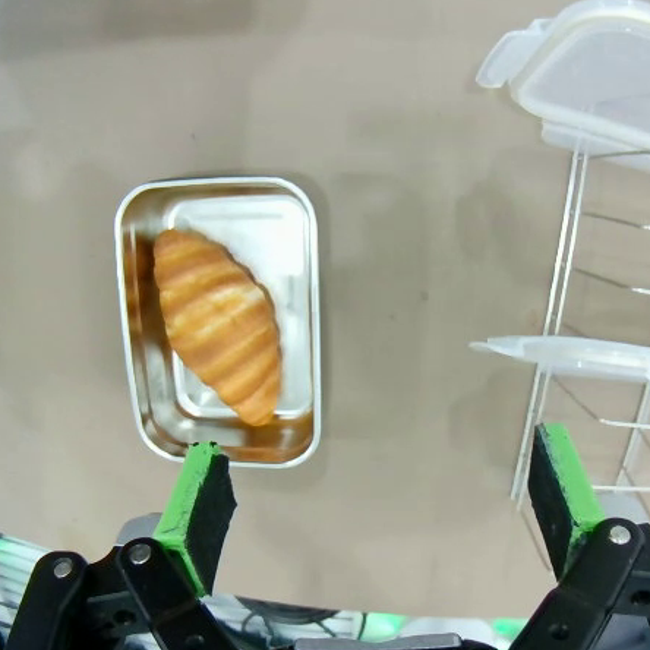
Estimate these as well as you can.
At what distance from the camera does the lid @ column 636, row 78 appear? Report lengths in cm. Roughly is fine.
22 cm

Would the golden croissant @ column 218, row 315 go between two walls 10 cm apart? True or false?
True

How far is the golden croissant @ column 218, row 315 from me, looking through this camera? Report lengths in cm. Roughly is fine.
33 cm

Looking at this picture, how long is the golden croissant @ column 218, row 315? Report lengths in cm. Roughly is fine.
12 cm

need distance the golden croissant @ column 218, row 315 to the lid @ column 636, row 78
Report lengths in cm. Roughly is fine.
28 cm

